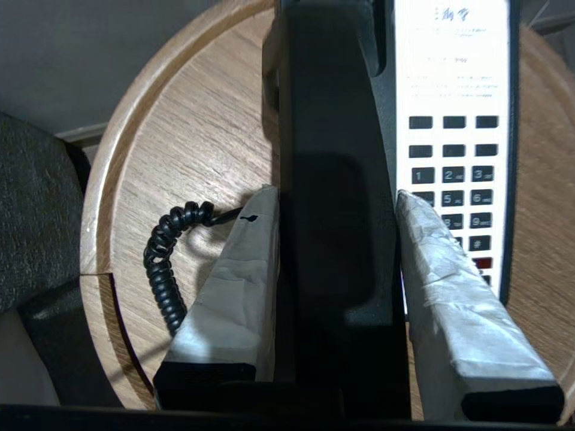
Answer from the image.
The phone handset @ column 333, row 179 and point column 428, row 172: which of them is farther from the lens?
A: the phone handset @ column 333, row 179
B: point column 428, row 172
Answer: B
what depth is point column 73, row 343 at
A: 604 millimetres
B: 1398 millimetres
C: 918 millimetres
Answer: A
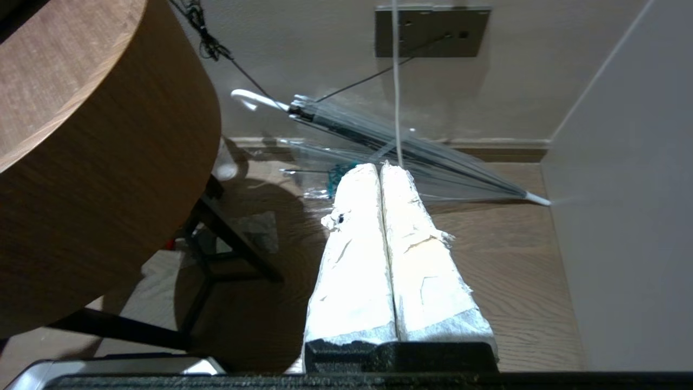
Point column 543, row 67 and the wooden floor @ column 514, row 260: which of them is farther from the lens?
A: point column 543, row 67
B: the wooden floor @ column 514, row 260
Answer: B
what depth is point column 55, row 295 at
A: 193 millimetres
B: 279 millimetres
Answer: B
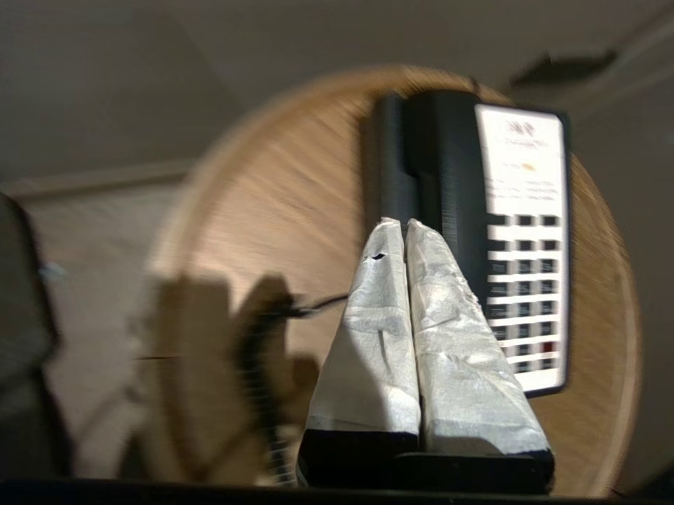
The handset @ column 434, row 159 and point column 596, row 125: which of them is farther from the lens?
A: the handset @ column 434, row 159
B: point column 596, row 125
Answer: B
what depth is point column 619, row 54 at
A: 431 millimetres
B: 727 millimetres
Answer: B
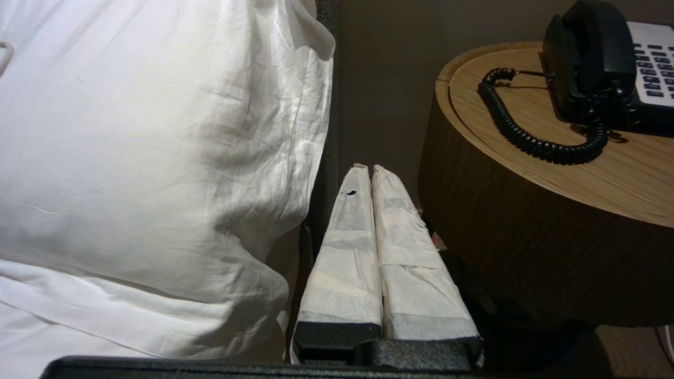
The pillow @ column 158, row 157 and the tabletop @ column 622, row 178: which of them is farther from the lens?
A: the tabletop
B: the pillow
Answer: A
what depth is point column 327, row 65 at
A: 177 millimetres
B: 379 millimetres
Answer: B
